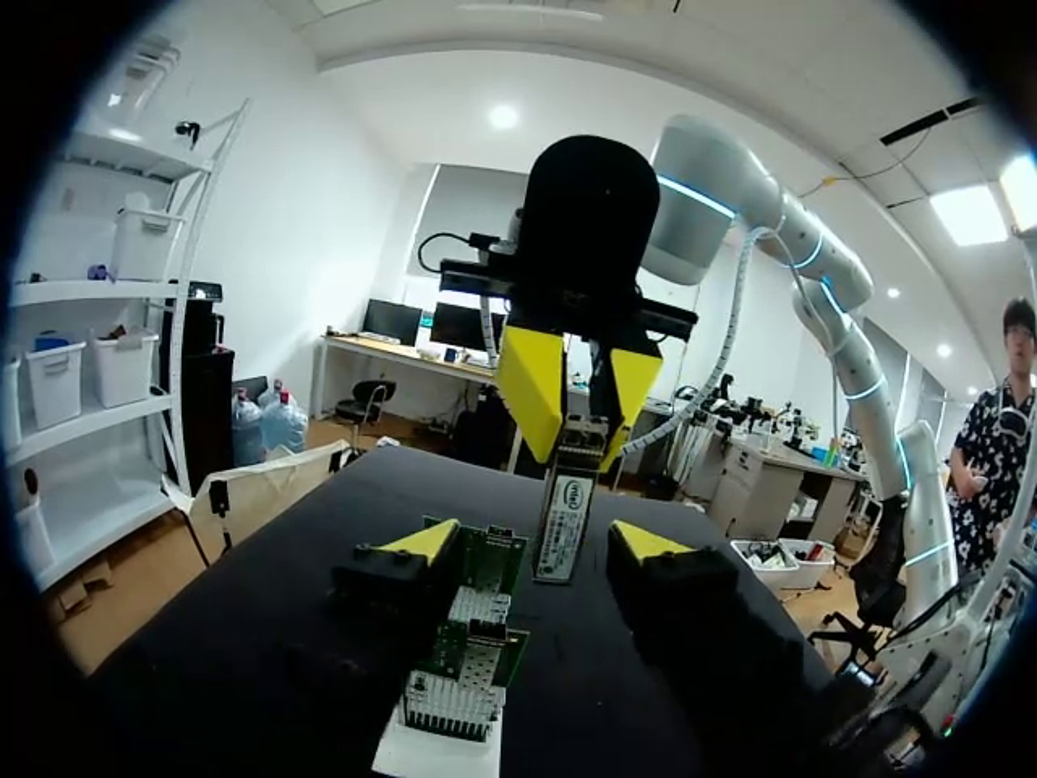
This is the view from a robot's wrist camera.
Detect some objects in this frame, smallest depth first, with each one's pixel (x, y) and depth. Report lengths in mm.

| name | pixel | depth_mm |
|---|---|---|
| green circuit board | [449, 652] | 119 |
| green circuit board | [491, 556] | 187 |
| white plastic bin | [775, 579] | 1321 |
| white desk | [757, 488] | 1564 |
| black office chair | [367, 401] | 1888 |
| white desk | [363, 346] | 2369 |
| black computer monitor | [452, 324] | 2730 |
| black computer monitor | [399, 321] | 2947 |

